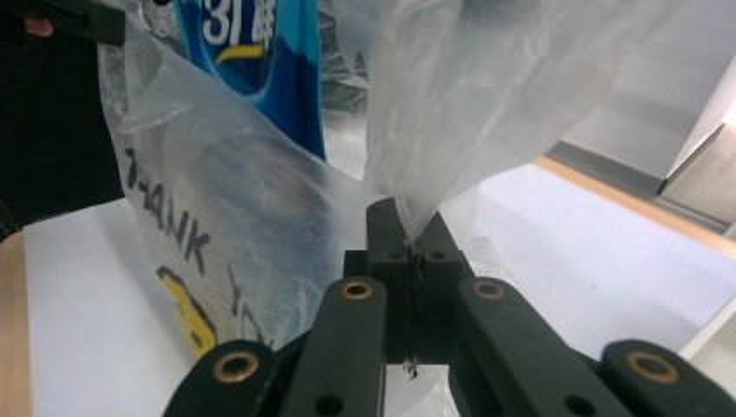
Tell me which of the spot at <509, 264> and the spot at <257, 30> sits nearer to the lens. spot at <257, 30>
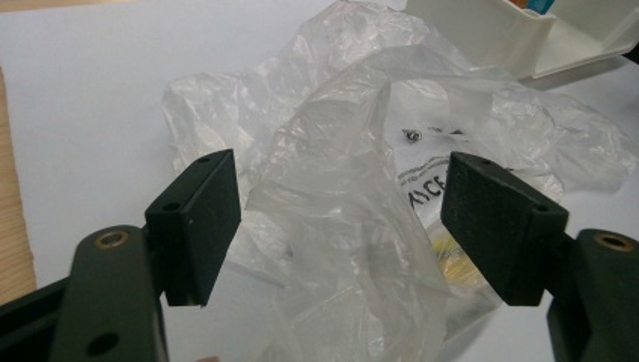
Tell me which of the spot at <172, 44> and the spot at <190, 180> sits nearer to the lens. spot at <190, 180>
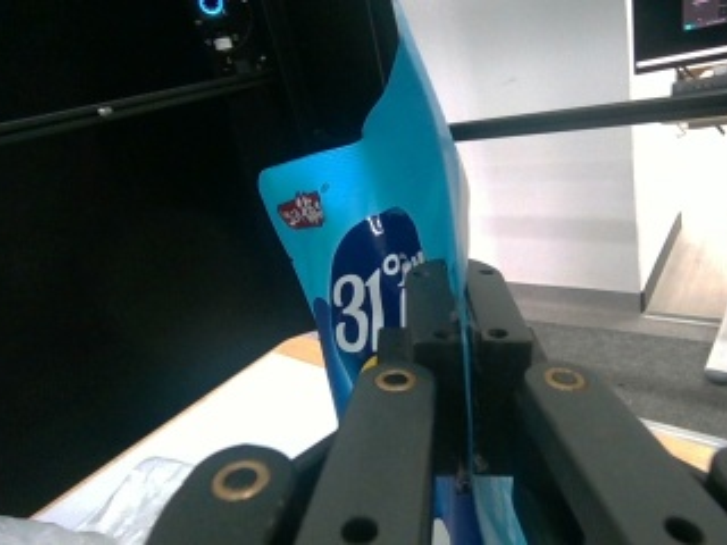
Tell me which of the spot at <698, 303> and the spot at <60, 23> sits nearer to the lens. spot at <60, 23>
